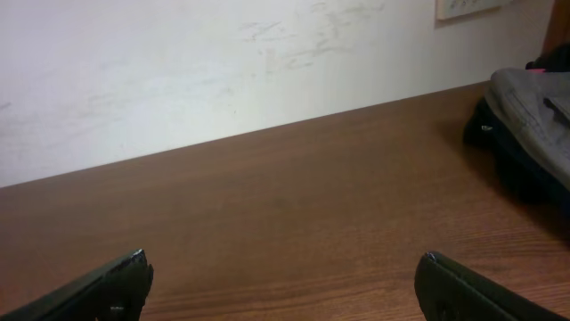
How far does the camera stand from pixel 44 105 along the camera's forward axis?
0.583 m

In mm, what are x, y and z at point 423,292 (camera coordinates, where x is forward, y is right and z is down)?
(91, 45, 42)

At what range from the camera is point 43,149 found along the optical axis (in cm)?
62.9

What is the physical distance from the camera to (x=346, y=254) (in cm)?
30.4

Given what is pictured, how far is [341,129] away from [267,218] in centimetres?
25.4

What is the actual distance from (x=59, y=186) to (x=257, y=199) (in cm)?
47.1

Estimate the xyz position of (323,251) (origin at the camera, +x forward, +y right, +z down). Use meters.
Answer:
(0.314, 0.045, 0.099)

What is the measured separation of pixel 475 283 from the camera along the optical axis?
0.069 meters

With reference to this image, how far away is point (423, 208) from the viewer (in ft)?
1.102

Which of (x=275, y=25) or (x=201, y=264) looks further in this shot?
(x=275, y=25)

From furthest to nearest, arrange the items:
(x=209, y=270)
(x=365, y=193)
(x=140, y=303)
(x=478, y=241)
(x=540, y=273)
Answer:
(x=365, y=193) → (x=209, y=270) → (x=478, y=241) → (x=540, y=273) → (x=140, y=303)

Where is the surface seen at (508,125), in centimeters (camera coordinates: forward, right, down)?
(34.5, 27.2, -4.1)

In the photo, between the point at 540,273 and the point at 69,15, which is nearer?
the point at 540,273

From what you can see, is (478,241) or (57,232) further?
(57,232)

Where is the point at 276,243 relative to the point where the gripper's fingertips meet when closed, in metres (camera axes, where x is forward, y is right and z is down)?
(0.243, -0.007, 0.063)

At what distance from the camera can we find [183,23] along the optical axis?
0.523m

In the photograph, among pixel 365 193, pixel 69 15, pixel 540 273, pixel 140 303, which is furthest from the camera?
pixel 69 15

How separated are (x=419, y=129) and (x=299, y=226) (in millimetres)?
287

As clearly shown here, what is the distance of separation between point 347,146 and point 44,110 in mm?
611

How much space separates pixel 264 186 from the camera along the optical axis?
1.452 ft

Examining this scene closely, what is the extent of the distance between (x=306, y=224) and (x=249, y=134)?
1.039 ft

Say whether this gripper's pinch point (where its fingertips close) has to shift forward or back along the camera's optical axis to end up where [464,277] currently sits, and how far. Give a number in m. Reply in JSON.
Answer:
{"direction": "back", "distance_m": 0.022}

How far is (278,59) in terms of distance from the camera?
1.847 feet

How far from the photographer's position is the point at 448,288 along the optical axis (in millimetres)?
77

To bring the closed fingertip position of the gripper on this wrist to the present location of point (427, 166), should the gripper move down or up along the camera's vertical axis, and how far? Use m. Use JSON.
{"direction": "up", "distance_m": 0.026}

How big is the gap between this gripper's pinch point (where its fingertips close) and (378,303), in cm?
20.1

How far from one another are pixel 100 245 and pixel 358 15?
571 mm
